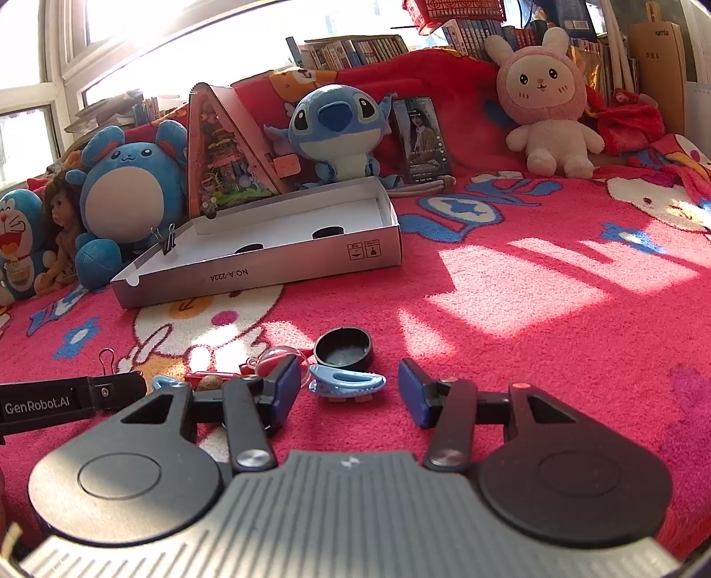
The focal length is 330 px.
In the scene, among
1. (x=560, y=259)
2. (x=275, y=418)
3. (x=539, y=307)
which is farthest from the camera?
(x=560, y=259)

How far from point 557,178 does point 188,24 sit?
3.082 feet

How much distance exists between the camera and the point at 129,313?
0.297 meters

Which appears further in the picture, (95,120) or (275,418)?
(95,120)

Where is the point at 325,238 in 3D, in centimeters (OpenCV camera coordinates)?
(-2.2, -3.6, 26.8)

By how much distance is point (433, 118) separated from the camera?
52.2 cm

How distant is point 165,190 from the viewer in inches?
18.25

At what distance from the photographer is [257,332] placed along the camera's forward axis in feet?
0.753

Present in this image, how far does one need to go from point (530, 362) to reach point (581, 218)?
243mm

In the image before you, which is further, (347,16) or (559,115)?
(347,16)

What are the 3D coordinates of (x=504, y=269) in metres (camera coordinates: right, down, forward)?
(0.119, -0.011, 0.240)

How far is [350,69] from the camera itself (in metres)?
0.527

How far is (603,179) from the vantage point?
14.69 inches

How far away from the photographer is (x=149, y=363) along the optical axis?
212mm

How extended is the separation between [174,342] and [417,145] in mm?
479

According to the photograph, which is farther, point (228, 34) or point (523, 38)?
point (228, 34)

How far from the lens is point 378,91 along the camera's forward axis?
0.522 meters

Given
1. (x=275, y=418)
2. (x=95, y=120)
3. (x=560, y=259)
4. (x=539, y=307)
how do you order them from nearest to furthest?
(x=275, y=418) → (x=539, y=307) → (x=560, y=259) → (x=95, y=120)

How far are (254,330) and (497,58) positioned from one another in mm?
628

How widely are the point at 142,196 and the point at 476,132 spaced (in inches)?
22.92

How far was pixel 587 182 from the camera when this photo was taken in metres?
0.372

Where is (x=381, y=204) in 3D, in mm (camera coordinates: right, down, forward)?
(38, -101, 413)

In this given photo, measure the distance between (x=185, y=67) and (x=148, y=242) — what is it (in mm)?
551
